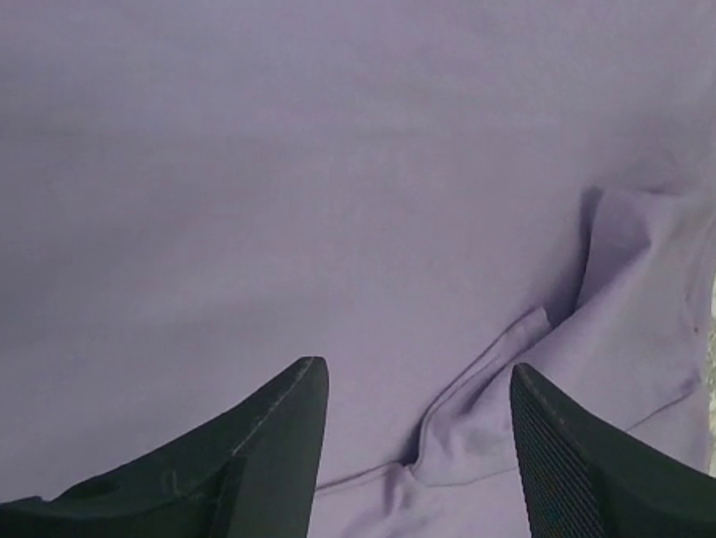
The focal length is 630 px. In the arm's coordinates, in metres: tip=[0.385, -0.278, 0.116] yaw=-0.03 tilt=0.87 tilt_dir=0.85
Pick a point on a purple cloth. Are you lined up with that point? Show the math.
Purple cloth: pixel (423, 146)
Where the gripper would land if lowered straight down: (257, 297)
Offset right in the image ~ 0.069 m
Offset up in the image ~ 0.051 m
Image right, in the arm's axes = (cos(yaw), sin(yaw)) = (cos(-0.03), sin(-0.03)) = (1.000, -0.030)
Image up, in the arm's axes = (-sin(yaw), cos(yaw)) = (0.030, 1.000)
Move = offset right * image right + offset up * image up = 0.069 * (1.000, -0.030) + 0.051 * (0.030, 1.000) = (0.071, 0.049) m
Target = tip + move = (0.385, -0.278) + (0.071, 0.049) = (0.456, -0.229) m
Length of the move = sqrt(0.071**2 + 0.049**2) = 0.086 m
Lined up (within 0.02 m)? 0.086 >= 0.02, so no
